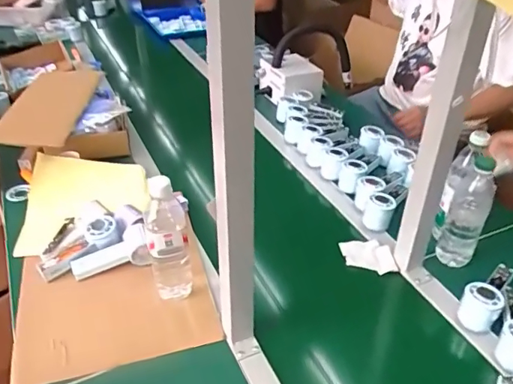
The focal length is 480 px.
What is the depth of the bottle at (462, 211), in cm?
83.6
